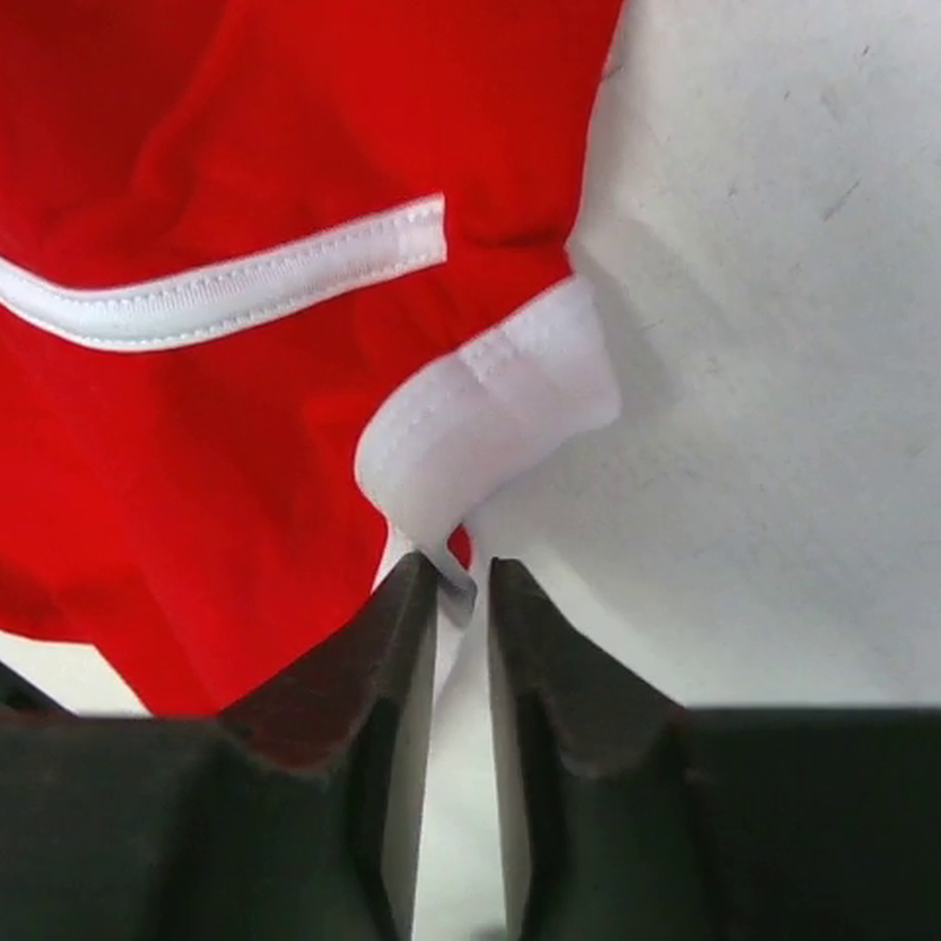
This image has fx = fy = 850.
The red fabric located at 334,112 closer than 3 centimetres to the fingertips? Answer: nope
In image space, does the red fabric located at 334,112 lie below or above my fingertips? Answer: above
